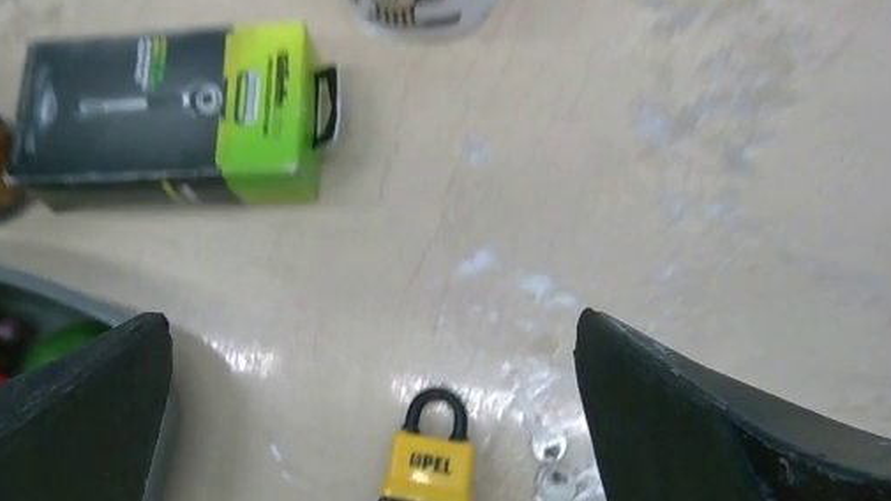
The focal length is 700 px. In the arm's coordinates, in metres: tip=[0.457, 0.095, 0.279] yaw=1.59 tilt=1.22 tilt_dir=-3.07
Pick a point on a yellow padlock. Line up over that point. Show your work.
Yellow padlock: at (429, 457)
Spot straight below the gripper: (441, 428)
Offset right in the picture ≈ -0.005 m
Offset up in the picture ≈ -0.017 m
Picture right, in the arm's axes = (cos(yaw), sin(yaw)) = (cos(1.59), sin(1.59)) = (-0.019, 1.000)
Picture up, in the arm's axes = (-sin(yaw), cos(yaw)) = (-1.000, -0.019)
Move = offset right * picture right + offset up * picture up = -0.005 * (-0.019, 1.000) + (-0.017) * (-1.000, -0.019) = (0.017, -0.005) m
New position = tip + move = (0.457, 0.095) + (0.017, -0.005) = (0.474, 0.090) m
Length of the move = sqrt(0.017^2 + (-0.005)^2) = 0.018 m
Lined up to begin with (within 0.02 m)? 0.018 < 0.02, so yes
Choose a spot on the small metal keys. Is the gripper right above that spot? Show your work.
Small metal keys: at (553, 487)
Spot straight below the gripper: (441, 428)
Offset right in the picture ≈ 0.059 m
Offset up in the picture ≈ -0.032 m
Picture right, in the arm's axes = (cos(yaw), sin(yaw)) = (cos(1.59), sin(1.59)) = (-0.019, 1.000)
Picture up, in the arm's axes = (-sin(yaw), cos(yaw)) = (-1.000, -0.019)
Move = offset right * picture right + offset up * picture up = 0.059 * (-0.019, 1.000) + (-0.032) * (-1.000, -0.019) = (0.031, 0.060) m
New position = tip + move = (0.457, 0.095) + (0.031, 0.060) = (0.488, 0.155) m
Length of the move = sqrt(0.031^2 + 0.060^2) = 0.068 m
Lined up (within 0.02 m)? 0.068 >= 0.02, so no
